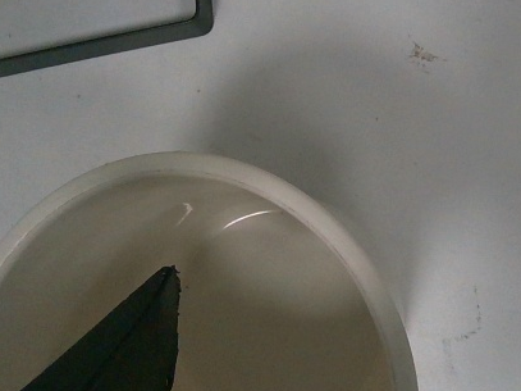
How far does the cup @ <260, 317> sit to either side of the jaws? That's 3.1 centimeters left.
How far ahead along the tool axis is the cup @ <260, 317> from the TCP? Approx. 5.1 centimeters.
